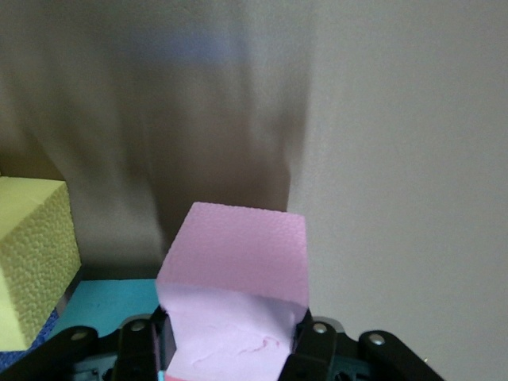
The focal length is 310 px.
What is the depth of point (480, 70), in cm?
15.9
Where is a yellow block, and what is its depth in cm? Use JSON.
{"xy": [40, 255], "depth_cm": 14.3}
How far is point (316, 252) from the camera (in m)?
0.204
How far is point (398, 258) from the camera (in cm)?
21.4
